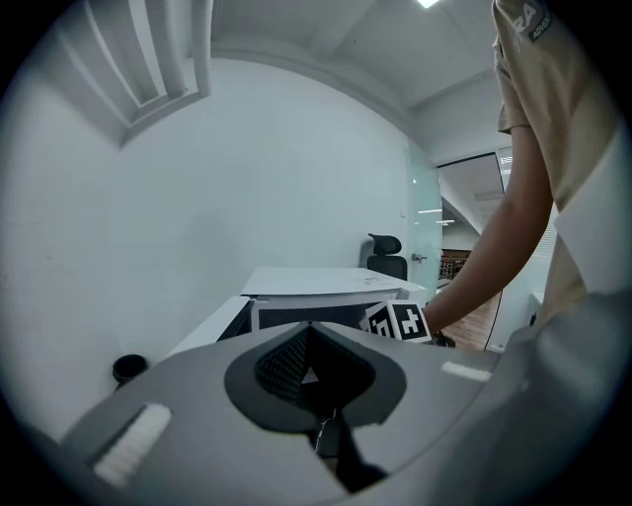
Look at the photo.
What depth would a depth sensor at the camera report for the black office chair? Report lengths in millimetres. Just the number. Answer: 1065
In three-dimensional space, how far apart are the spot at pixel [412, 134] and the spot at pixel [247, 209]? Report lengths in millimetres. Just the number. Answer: 2713
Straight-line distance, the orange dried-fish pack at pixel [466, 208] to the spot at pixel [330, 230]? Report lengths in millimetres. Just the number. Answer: Not in the image.
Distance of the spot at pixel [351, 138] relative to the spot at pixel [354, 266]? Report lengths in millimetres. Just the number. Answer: 1054
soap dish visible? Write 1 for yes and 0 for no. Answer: 0
